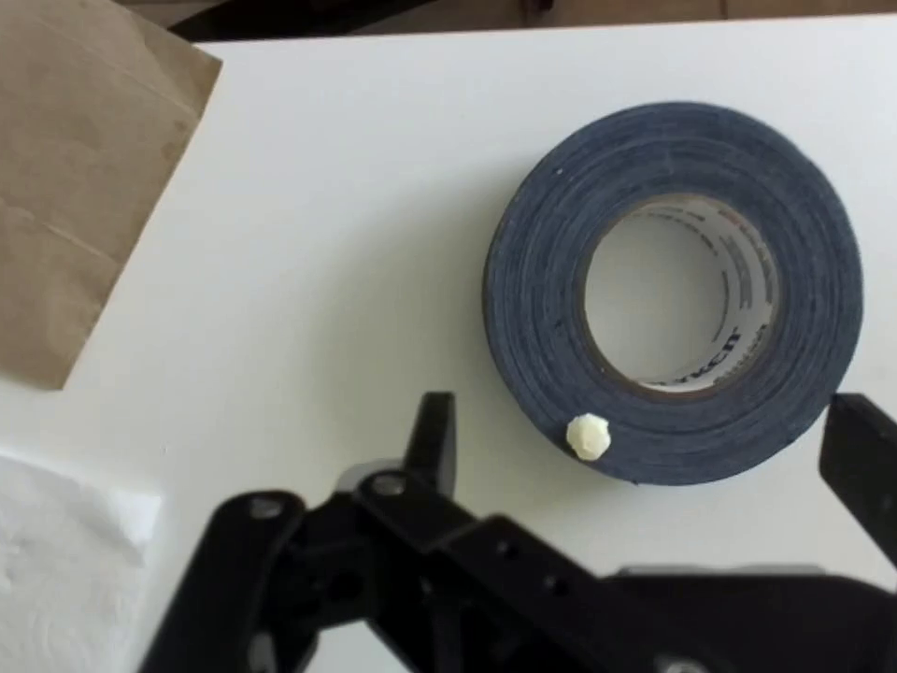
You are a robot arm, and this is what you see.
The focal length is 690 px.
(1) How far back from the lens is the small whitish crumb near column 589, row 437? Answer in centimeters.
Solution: 26.1cm.
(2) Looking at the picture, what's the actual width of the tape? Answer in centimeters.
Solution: 15.5cm.
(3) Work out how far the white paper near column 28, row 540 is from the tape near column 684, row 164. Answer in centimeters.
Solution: 32.5cm.
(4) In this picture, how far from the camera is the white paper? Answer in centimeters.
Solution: 30.3cm.
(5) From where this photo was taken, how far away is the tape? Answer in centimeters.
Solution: 27.4cm.
